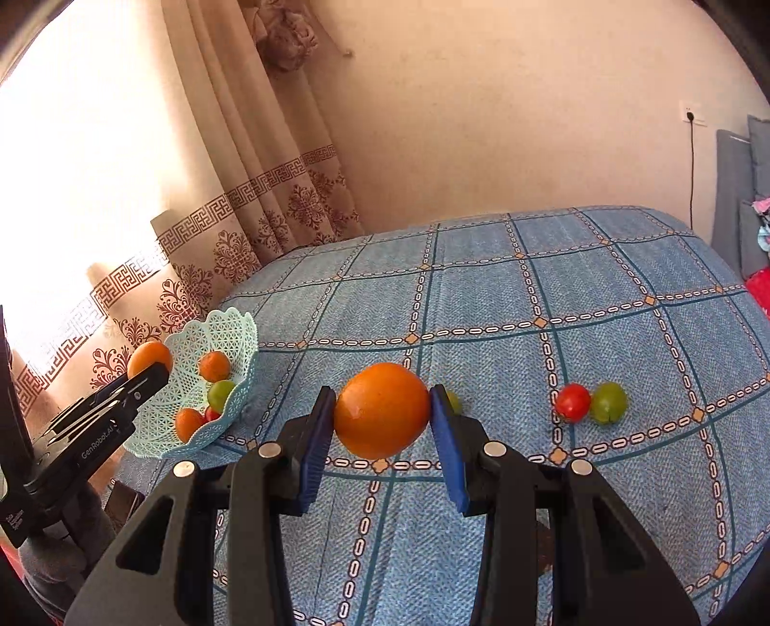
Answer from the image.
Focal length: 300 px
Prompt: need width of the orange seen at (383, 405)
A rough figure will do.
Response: Somewhere near 4 centimeters.

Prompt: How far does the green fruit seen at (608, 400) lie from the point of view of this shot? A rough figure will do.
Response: Looks like 15 centimeters.

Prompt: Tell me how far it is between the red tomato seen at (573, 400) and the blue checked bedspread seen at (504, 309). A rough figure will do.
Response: They're about 13 centimeters apart.

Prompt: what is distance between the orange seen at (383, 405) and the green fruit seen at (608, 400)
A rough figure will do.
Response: About 15 centimeters apart.

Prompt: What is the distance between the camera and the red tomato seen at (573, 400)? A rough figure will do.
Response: Its depth is about 16 centimeters.

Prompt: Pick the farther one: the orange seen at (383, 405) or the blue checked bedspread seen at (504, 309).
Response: It would be the blue checked bedspread.

